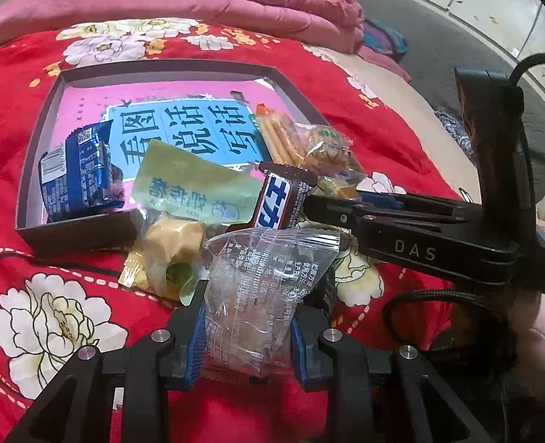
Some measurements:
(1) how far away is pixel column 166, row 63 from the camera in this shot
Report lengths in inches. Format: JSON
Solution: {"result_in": 10.0}
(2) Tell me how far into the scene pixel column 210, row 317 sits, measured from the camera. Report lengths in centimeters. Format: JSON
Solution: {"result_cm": 9.1}
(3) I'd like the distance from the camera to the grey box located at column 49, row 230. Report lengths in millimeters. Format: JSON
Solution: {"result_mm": 106}
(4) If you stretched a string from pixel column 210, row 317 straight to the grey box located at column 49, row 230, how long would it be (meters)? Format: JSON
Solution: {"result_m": 0.113}
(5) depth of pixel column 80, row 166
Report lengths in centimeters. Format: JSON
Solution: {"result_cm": 11.9}
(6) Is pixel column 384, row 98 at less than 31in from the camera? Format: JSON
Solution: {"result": true}
